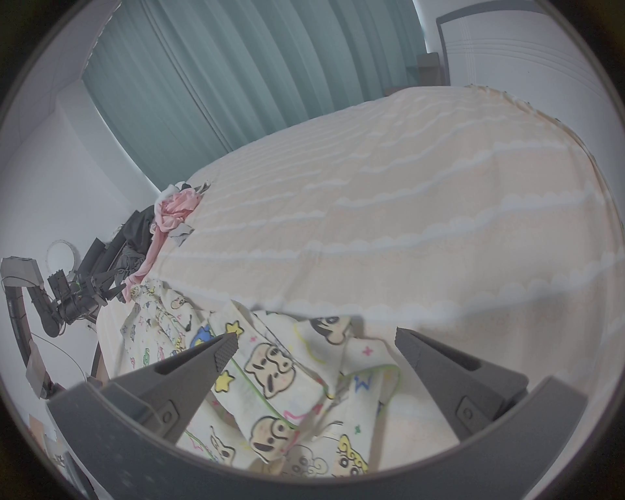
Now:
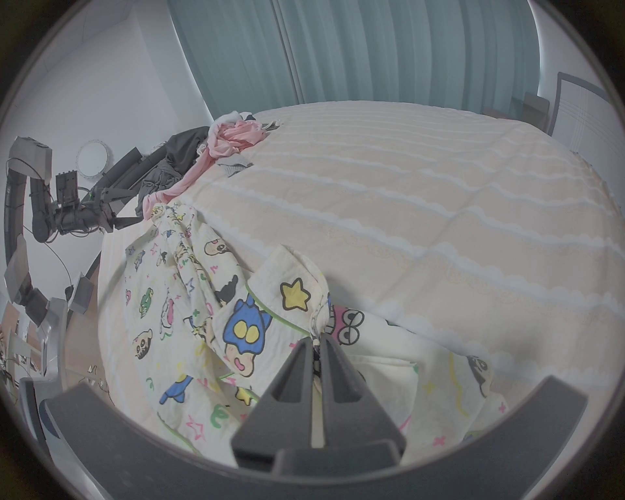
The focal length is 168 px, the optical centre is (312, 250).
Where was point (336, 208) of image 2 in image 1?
[246, 245]
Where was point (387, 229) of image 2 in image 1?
[277, 247]
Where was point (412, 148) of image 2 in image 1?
[304, 168]
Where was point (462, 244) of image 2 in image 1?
[329, 234]
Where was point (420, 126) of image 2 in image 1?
[317, 141]
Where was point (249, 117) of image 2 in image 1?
[184, 186]
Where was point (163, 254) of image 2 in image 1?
[148, 321]
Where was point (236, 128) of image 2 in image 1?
[175, 201]
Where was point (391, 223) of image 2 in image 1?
[279, 241]
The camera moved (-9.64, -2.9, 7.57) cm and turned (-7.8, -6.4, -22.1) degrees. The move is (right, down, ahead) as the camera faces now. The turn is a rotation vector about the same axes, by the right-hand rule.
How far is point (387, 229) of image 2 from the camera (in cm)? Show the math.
Match in image 1: (277, 247)
Lens distortion: small
With the camera's turn undone = (277, 247) rotated by (7.8, 6.4, 22.1) degrees = (303, 215)
Shift in x = 303 - 387 = -84 px
Pixels from centre = 303 - 312 = -9 px
Depth = (focal length * move right - pixels from centre * move ahead) / shift = (168 * (-9.64) - (-9) * 7.57) / (-84) = (-1619.52 - (-68.13)) / (-84) = -1551.39 / (-84) = 18.5 cm
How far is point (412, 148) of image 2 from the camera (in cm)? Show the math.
Match in image 1: (304, 168)
Lens distortion: too large to triangulate
Depth by eye ~ 28.5 cm
